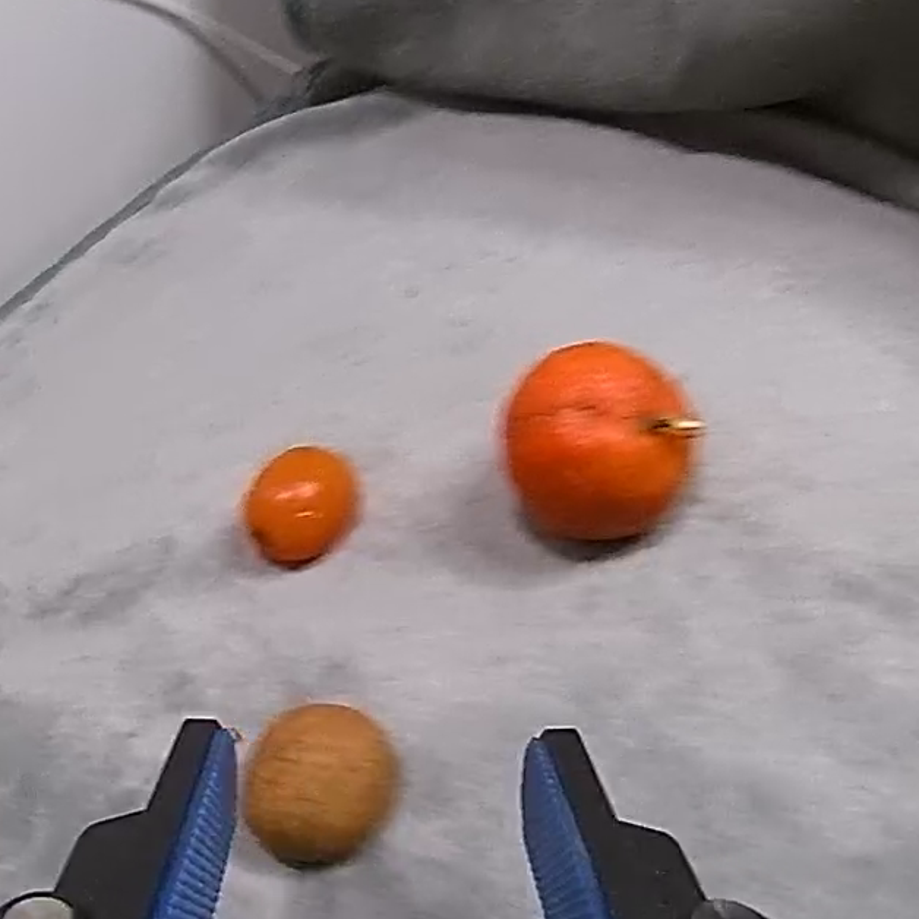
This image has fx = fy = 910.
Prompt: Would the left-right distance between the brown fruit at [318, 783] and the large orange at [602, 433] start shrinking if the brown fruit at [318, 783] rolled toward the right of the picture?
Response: yes

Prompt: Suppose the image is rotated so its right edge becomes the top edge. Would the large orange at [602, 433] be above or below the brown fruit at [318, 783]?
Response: above

